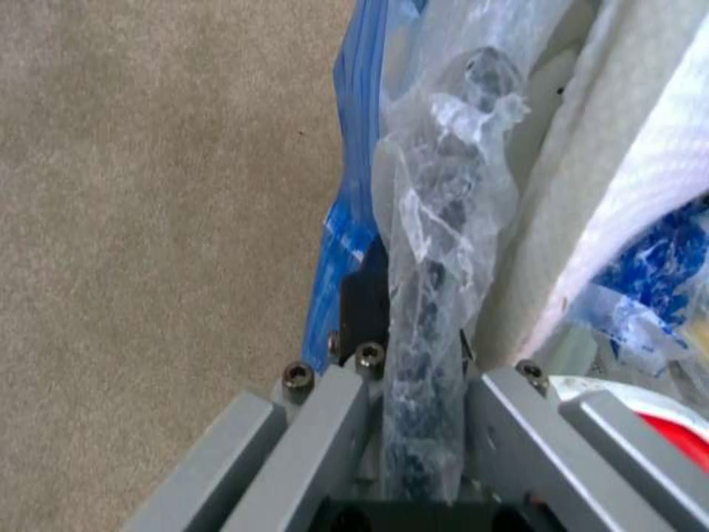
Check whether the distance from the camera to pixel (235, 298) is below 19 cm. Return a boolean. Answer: False
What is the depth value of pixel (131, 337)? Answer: The depth is 36 cm.
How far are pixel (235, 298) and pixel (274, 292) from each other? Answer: Approximately 4 cm.
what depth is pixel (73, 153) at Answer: Depth: 39 cm.
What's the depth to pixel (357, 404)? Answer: Maybe 9 cm.
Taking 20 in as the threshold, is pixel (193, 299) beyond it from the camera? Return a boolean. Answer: False
